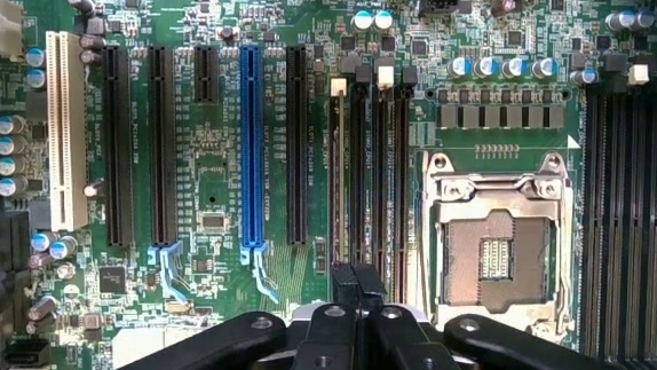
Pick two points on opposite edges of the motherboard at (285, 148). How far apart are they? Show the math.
True span ≈ 27.1 cm
Opposite edges: (1, 172), (585, 124)
Span in the image = √((585 - 1)² + (172 - 124)²) = 586 px
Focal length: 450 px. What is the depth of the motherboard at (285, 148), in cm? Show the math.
Distance = focal length · true span / span in the image = 450 · 27.1 / 586 = 20.8 cm
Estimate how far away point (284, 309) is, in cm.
21.5
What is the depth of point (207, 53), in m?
0.20
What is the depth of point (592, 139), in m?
0.21
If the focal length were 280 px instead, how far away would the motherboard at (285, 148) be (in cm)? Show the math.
Distance = focal length · true span / span in the image = 280 · 27.1 / 586 = 12.9 cm
